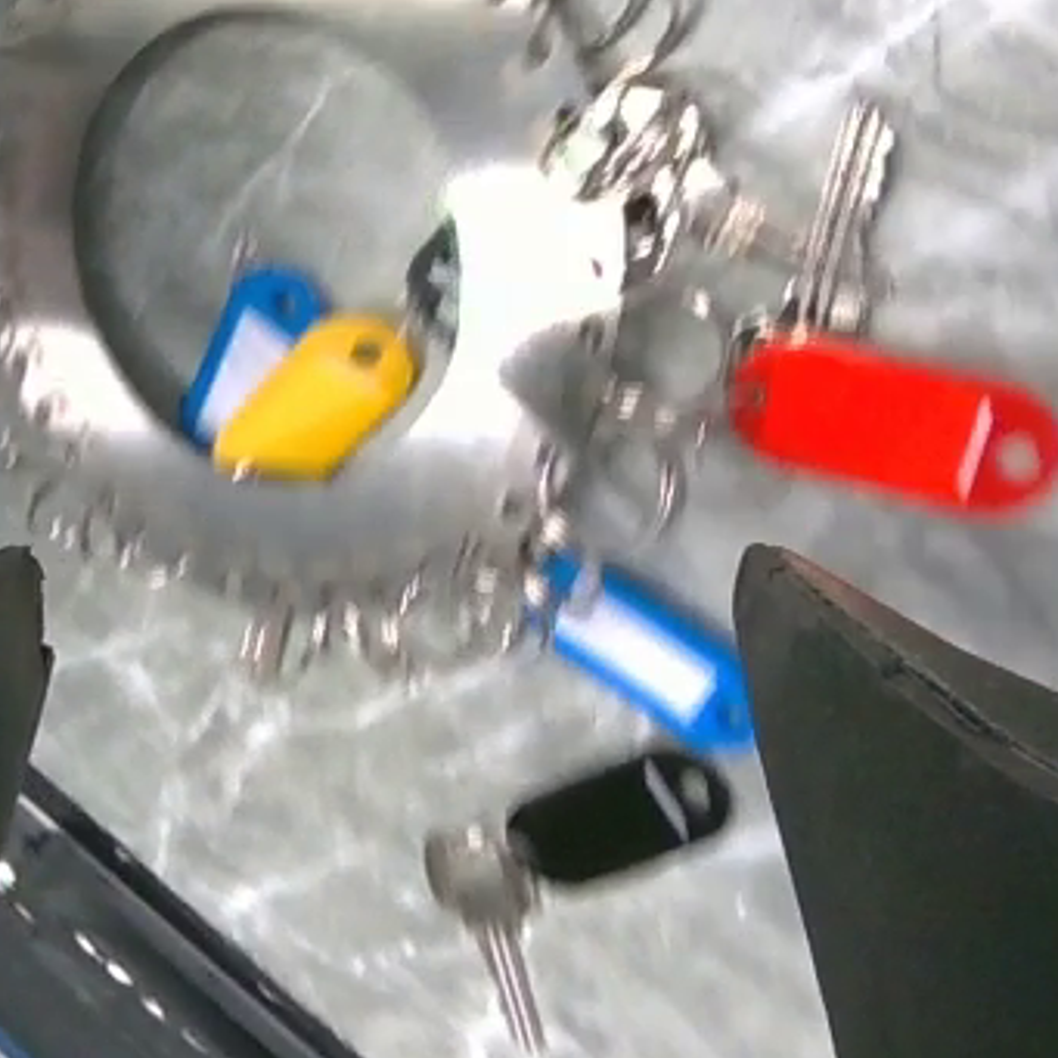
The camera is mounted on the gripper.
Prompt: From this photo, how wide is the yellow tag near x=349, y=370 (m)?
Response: 0.021 metres

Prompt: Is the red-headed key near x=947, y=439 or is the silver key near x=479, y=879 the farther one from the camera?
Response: the silver key

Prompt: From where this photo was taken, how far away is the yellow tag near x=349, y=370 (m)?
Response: 0.221 metres

